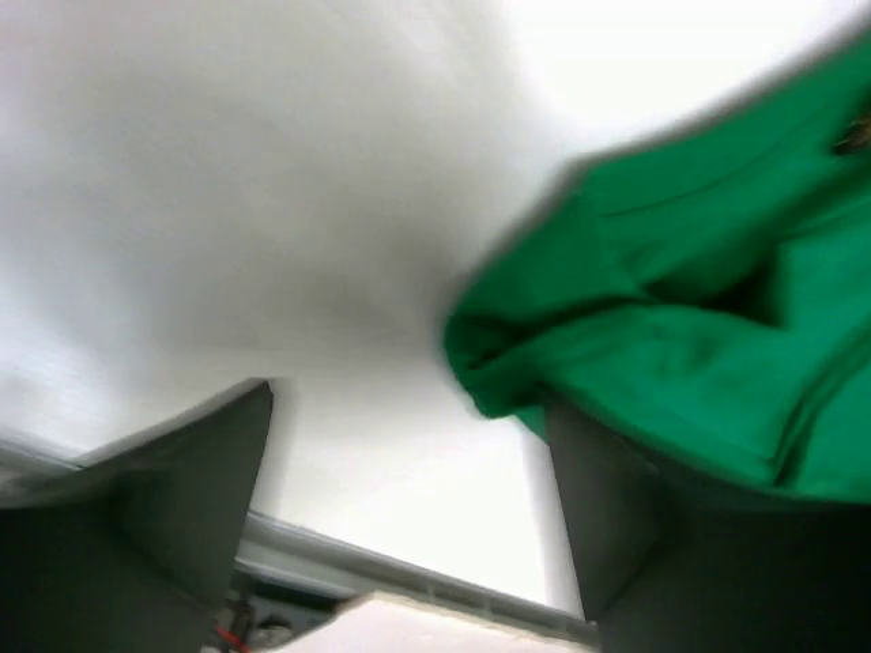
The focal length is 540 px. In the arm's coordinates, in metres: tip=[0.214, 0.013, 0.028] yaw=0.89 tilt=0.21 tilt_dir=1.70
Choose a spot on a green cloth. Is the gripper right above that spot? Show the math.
Green cloth: pixel (687, 299)
Going straight down, the gripper lands at: (399, 343)
Gap right in the image ≈ 0.088 m
Gap up in the image ≈ 0.011 m
Image right, in the arm's axes = (cos(yaw), sin(yaw)) = (cos(0.89), sin(0.89)) = (0.629, 0.777)
Image up, in the arm's axes = (-sin(yaw), cos(yaw)) = (-0.777, 0.629)
Move = gap right × image right + gap up × image up = 0.088 × (0.629, 0.777) + 0.011 × (-0.777, 0.629) = (0.047, 0.075) m
Target = tip + move = (0.214, 0.013) + (0.047, 0.075) = (0.261, 0.088) m
Length of the move = √(0.047² + 0.075²) = 0.089 m
Lined up (within 0.02 m)? 0.089 ≥ 0.02, so no
